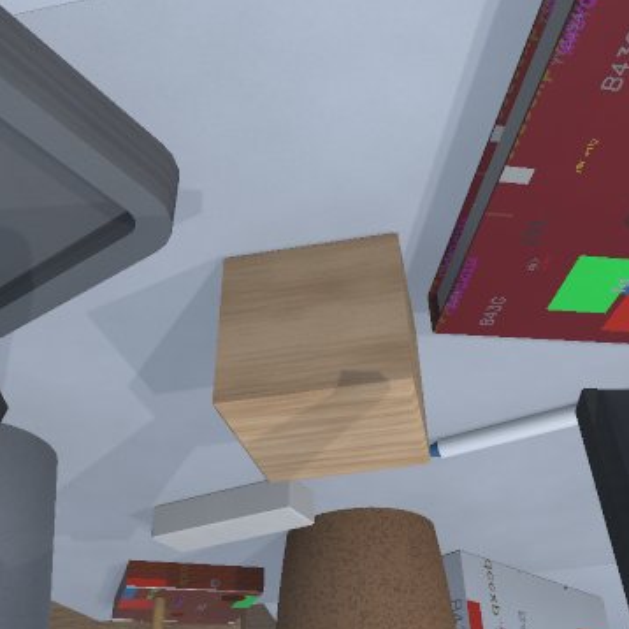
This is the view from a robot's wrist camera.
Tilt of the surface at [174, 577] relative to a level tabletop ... 90 deg
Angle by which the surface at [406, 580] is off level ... 85 deg
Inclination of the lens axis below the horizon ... 36 deg
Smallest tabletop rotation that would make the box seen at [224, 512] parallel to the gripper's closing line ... 23 deg
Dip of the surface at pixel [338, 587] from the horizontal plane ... 85 deg
